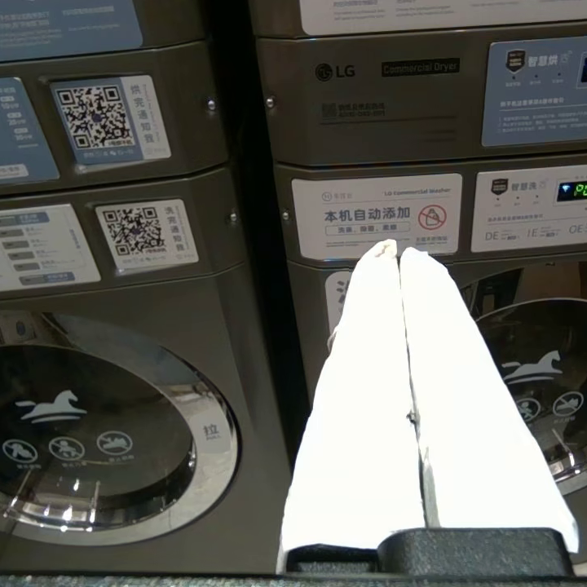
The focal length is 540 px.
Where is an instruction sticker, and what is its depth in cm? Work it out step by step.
Position in the image: (354, 213)
Edges: (297, 220), (459, 214)
Apparent size = √((459 − 297)² + (220 − 214)²) = 162 px
Real size ≈ 19.0 cm
Depth = focal length × real size / apparent size = 540 × 19.0 / 162 = 63.3 cm
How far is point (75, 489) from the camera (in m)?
0.910
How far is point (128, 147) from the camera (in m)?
0.564
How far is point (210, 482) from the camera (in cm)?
91.3
